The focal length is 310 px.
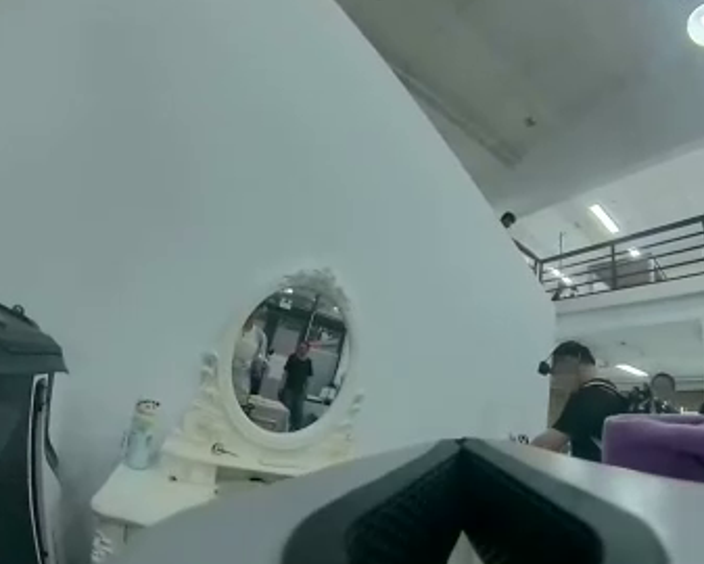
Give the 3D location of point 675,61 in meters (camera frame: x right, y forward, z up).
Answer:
(4.024, 2.246, 3.147)

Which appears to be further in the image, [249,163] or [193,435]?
[249,163]

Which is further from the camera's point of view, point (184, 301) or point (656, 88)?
point (656, 88)

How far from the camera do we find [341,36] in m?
1.70

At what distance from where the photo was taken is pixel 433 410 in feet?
4.84

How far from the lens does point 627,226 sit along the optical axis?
398.1 centimetres

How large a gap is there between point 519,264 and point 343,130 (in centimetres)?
146.2

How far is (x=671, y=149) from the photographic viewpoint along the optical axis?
2.94m

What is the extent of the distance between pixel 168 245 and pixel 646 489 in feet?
4.46

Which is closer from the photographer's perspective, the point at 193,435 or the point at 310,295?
the point at 193,435

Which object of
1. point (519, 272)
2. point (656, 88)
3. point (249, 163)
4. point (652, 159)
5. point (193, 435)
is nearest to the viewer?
point (193, 435)

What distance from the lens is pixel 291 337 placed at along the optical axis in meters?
1.33

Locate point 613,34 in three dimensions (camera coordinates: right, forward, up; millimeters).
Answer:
(3124, 2564, 3411)

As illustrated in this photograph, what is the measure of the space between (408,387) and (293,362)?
1.788ft

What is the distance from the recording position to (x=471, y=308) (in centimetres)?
171.7

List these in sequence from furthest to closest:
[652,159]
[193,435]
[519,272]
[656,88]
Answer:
[652,159]
[656,88]
[519,272]
[193,435]

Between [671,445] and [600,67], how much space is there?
5.33 meters

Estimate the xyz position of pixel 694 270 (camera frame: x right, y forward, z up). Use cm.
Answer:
(408.4, 237.6, 17.8)

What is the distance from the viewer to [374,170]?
5.301 feet

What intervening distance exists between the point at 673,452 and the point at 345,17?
2457mm

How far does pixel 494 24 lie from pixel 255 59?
386.3cm

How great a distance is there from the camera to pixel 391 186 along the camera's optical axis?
1.64 m

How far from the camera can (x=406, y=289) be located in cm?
155.0
